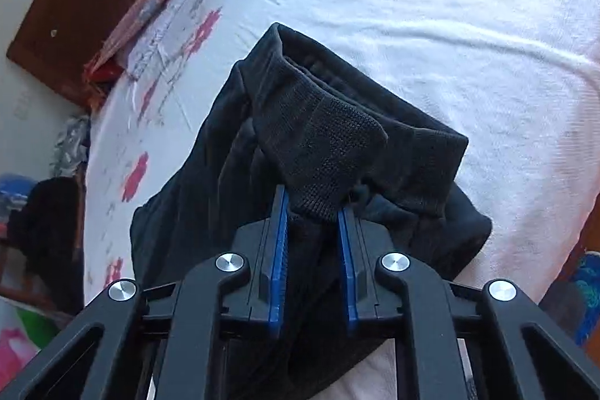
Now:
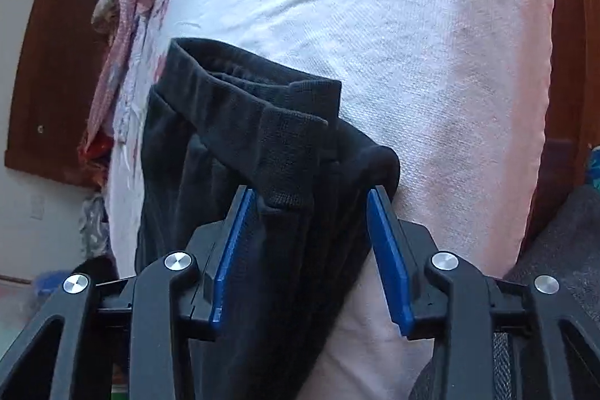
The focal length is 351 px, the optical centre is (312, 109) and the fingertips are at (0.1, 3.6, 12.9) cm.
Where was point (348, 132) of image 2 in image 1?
[454, 190]
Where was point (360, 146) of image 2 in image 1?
[466, 210]
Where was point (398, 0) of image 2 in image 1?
[531, 83]
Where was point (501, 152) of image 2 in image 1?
[557, 245]
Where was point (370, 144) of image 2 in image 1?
[472, 210]
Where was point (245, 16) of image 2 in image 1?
[348, 20]
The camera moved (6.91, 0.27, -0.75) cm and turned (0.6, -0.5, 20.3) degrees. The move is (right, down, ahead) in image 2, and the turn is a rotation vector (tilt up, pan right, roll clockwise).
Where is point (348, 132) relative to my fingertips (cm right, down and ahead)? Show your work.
Match in image 1: (454, 190)
Lens distortion: too large to triangulate
Depth ≈ 17.1 cm
Right of the camera = (x - centre x) * depth / focal length = (348 - 312) * 17.1 / 351 = 1.8 cm
Down from the camera = (y - centre y) * depth / focal length = (132 - 109) * 17.1 / 351 = 1.1 cm
Offset = (right, down, depth) - fingertips = (1.8, 1.1, 17.1) - (0.1, 3.6, 12.9) = (1.7, -2.5, 4.2) cm
Between the fingers? no
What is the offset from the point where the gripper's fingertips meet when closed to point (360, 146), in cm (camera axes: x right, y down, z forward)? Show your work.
Match in image 1: (466, 210)
Lens distortion: too large to triangulate
Depth ≈ 16.4 cm
Right of the camera = (x - centre x) * depth / focal length = (360 - 312) * 16.4 / 351 = 2.2 cm
Down from the camera = (y - centre y) * depth / focal length = (146 - 109) * 16.4 / 351 = 1.7 cm
Offset = (right, down, depth) - fingertips = (2.2, 1.7, 16.4) - (0.1, 3.6, 12.9) = (2.1, -1.9, 3.5) cm
Between the fingers? no
